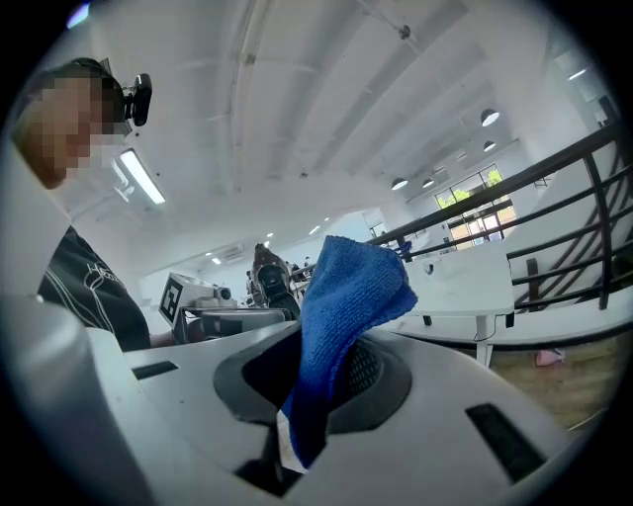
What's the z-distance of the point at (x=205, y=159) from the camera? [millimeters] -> 2394 mm
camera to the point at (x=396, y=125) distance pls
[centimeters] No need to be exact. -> 351 cm
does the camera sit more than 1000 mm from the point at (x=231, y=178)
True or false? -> true
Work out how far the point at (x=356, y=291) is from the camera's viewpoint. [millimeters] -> 82 mm
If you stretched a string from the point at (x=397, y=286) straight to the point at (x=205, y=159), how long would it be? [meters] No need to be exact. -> 3.86 m
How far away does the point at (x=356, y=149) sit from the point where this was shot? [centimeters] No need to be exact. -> 429 cm
